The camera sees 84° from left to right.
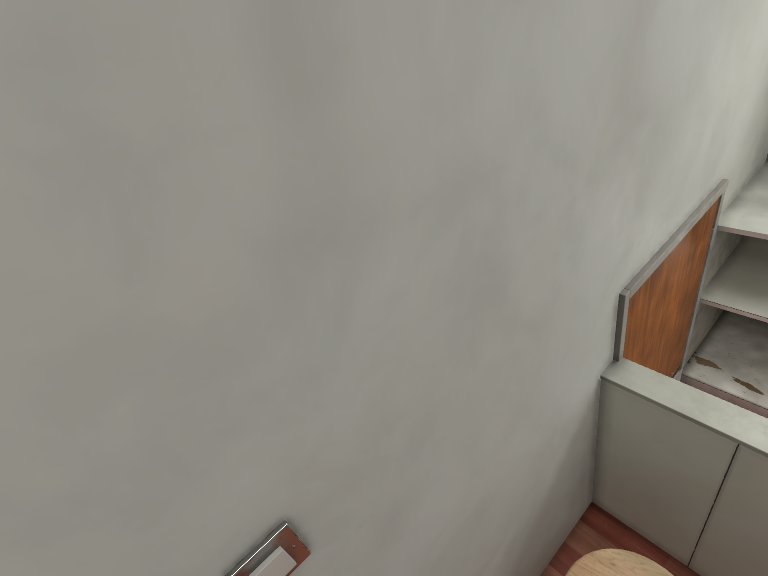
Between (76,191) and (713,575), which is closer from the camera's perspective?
(76,191)

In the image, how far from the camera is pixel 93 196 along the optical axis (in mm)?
294

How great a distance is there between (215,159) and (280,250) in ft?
0.322

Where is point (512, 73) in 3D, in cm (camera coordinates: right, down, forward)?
(15.8, -26.4, 52.9)

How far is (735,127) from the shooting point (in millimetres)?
1203

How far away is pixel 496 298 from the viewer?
676mm

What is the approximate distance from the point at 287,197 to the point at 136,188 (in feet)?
0.396

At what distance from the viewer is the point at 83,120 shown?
27.7 centimetres

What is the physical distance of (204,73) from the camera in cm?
31.3

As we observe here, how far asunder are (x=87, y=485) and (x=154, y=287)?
0.176 metres

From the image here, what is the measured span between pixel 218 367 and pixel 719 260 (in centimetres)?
185.7

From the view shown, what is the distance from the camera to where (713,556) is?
1211mm

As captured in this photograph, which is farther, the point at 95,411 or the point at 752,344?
the point at 752,344

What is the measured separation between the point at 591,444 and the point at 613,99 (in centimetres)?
101.2

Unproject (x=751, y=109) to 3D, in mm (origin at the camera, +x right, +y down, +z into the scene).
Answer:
(1067, -518, 1248)

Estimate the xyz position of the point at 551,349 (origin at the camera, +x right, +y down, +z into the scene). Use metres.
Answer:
(0.342, 0.126, 0.877)

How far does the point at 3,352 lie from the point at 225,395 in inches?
6.78

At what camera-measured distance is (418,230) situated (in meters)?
0.512

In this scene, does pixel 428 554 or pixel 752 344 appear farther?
pixel 752 344

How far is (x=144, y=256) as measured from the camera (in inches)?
12.87

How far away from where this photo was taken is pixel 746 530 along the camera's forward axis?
3.487 feet

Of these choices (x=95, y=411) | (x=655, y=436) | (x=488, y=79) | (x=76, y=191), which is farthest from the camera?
(x=655, y=436)

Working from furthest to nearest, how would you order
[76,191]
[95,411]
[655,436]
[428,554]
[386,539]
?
[655,436]
[428,554]
[386,539]
[95,411]
[76,191]
